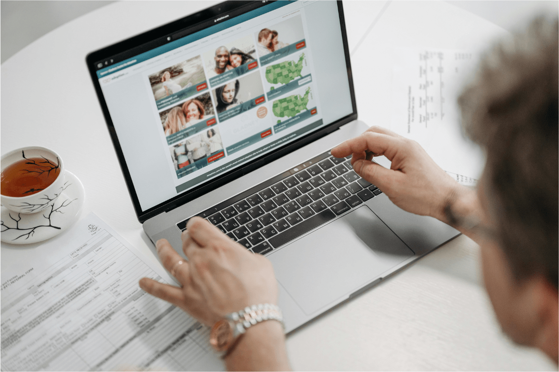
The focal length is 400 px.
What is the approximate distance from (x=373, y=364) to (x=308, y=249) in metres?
0.21

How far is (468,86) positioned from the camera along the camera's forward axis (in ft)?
1.35

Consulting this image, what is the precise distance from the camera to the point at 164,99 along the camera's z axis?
2.21 feet

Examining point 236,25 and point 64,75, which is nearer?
point 236,25

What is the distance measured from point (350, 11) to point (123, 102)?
825 millimetres

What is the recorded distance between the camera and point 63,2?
186 centimetres

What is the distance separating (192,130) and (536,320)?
1.89ft

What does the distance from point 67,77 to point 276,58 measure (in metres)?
0.64

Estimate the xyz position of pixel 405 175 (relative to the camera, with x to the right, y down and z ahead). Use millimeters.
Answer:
(229, -19, 722)

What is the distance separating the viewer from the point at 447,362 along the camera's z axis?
1.87 feet

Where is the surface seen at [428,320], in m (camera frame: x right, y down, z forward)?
(0.23, 0.21, 0.61)

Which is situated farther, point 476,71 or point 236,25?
point 236,25

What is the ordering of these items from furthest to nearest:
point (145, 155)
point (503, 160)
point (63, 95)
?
point (63, 95)
point (145, 155)
point (503, 160)

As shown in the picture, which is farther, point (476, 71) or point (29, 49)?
point (29, 49)

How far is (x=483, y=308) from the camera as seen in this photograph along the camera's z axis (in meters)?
0.61

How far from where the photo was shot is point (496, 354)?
57 centimetres

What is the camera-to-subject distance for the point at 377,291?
0.65 metres

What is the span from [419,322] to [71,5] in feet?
6.70

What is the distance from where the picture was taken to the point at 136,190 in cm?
71

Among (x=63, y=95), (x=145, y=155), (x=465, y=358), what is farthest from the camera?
(x=63, y=95)

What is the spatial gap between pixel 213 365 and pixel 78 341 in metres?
0.21

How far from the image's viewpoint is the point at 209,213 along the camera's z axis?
2.44 ft

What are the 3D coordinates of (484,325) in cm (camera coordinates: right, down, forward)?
(31, 21, 60)
